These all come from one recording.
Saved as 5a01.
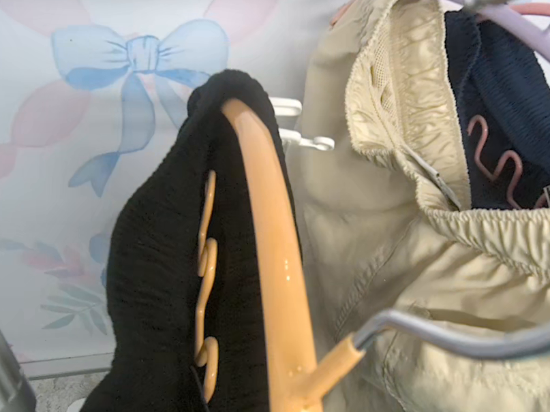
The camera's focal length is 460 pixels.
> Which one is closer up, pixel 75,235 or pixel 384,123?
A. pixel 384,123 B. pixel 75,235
A
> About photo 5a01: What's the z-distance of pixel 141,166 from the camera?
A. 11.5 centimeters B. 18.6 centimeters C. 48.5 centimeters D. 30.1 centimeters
C
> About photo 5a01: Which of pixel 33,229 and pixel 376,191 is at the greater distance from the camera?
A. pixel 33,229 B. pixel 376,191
A
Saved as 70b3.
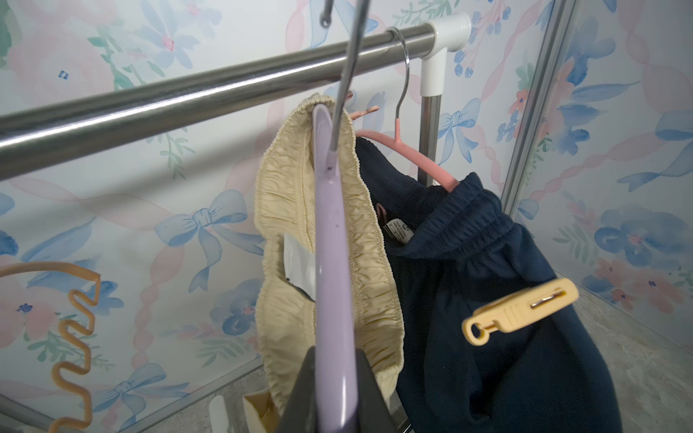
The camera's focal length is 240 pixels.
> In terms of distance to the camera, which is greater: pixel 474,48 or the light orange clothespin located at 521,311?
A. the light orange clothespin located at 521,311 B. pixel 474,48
B
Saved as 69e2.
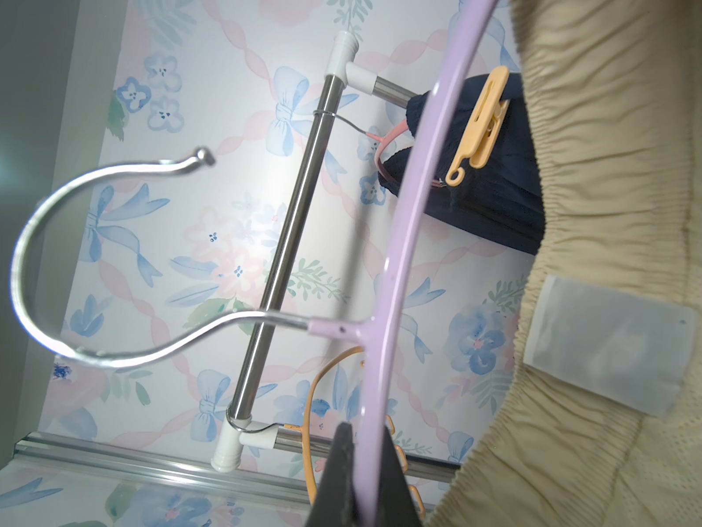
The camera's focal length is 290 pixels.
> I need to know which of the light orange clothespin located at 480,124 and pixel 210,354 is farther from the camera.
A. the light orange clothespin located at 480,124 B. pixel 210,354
B
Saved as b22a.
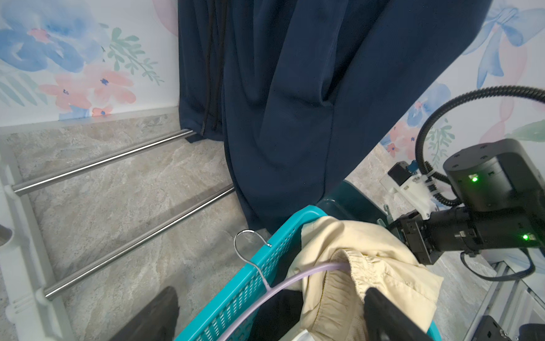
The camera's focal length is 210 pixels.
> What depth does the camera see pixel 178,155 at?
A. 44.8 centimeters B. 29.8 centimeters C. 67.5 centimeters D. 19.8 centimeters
A
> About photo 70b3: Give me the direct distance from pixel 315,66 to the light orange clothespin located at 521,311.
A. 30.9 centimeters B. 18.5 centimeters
B
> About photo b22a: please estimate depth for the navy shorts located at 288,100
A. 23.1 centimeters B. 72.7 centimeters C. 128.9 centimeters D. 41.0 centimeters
A
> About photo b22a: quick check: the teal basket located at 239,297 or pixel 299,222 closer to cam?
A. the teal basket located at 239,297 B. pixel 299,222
A
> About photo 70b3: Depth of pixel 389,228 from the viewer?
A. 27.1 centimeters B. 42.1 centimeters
A
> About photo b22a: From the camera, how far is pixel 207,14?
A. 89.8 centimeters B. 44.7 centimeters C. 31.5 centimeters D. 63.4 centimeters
C
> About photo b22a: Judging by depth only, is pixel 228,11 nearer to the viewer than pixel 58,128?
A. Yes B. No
A
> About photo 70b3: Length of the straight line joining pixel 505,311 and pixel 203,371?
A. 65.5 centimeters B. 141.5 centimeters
A
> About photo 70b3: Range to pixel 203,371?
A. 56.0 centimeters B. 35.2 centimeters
A
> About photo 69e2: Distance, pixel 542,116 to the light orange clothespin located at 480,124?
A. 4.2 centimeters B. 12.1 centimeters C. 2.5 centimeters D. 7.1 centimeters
D
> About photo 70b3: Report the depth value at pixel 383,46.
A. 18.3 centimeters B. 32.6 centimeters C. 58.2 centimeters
A
